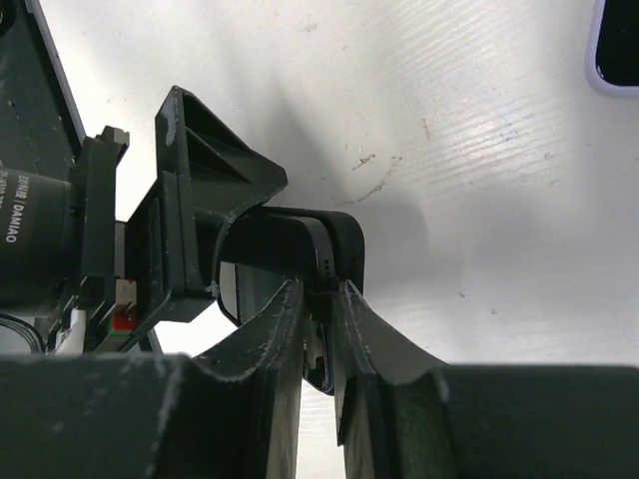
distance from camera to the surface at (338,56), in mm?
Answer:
201 millimeters.
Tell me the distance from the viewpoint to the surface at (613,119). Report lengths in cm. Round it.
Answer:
15 centimeters.
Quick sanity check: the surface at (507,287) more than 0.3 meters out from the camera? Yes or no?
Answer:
No.
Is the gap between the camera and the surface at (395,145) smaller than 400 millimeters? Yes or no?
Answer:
Yes.
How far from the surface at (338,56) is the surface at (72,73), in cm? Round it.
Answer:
25 centimeters.
